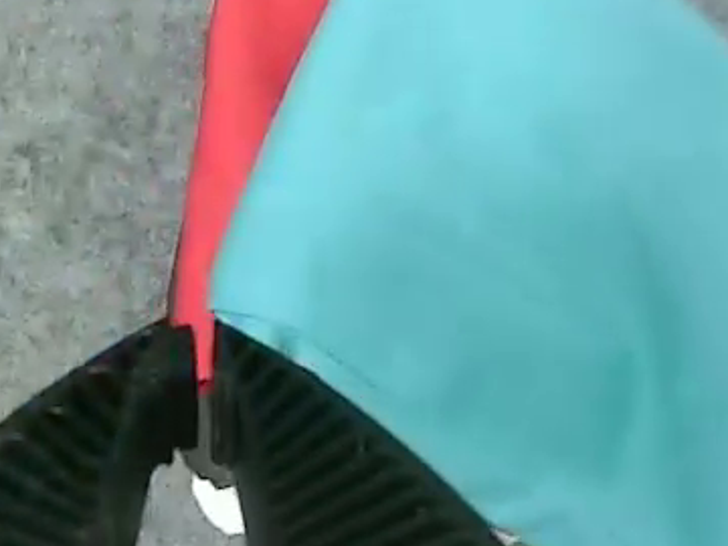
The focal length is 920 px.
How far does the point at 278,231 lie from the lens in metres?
0.204

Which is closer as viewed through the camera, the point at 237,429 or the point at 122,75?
the point at 237,429

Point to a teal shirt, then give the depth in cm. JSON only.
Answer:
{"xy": [547, 300], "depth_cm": 21.8}

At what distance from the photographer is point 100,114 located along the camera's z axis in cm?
28.3

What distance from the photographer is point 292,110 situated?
0.736 ft

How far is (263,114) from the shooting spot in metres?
0.249

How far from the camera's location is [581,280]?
0.725 ft

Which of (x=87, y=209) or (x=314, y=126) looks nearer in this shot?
(x=314, y=126)

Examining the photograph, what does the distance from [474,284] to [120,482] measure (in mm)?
124

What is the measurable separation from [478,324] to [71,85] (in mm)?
154

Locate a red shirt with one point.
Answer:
(251, 136)

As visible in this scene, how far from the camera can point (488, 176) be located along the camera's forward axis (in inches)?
8.80

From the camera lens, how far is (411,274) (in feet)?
0.687

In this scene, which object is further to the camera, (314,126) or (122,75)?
(122,75)

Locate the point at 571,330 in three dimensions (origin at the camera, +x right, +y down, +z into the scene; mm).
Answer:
(47, 13, 218)

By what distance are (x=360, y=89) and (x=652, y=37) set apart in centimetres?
7.6

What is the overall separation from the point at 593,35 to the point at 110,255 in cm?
15.4

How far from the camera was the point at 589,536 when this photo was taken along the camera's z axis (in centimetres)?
21.2

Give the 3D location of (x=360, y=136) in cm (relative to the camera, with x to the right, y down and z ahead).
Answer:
(-0.1, -3.3, 22.0)
